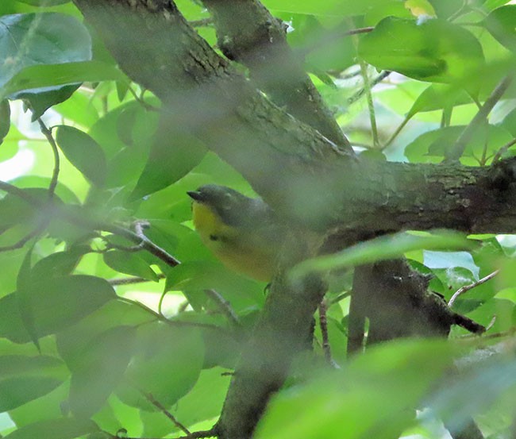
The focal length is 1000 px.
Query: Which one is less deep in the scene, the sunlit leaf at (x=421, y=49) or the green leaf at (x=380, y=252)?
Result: The green leaf, I think.
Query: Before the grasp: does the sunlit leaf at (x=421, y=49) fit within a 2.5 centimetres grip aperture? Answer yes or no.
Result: no
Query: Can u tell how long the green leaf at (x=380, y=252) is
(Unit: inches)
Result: About 3.3 inches.
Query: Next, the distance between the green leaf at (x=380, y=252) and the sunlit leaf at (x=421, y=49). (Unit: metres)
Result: Straight line: 0.323 metres.
